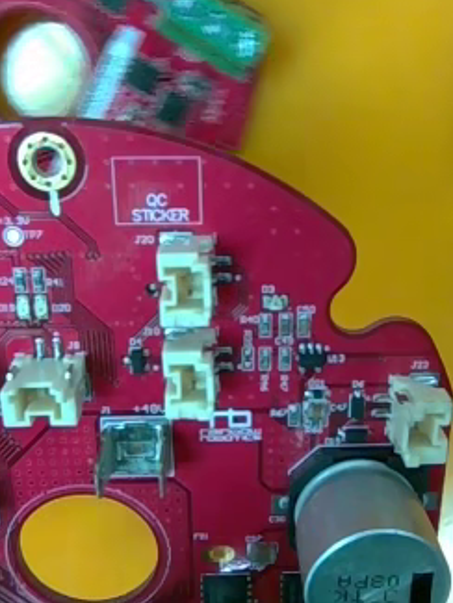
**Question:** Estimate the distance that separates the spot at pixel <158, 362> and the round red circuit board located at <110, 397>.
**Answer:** approx. 8 mm

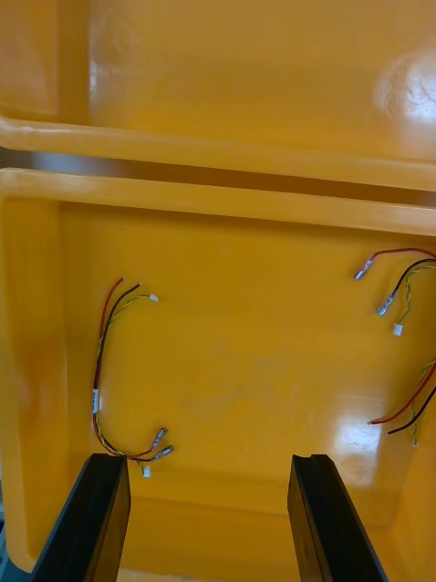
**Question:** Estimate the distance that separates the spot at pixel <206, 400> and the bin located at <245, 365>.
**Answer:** approx. 46 mm

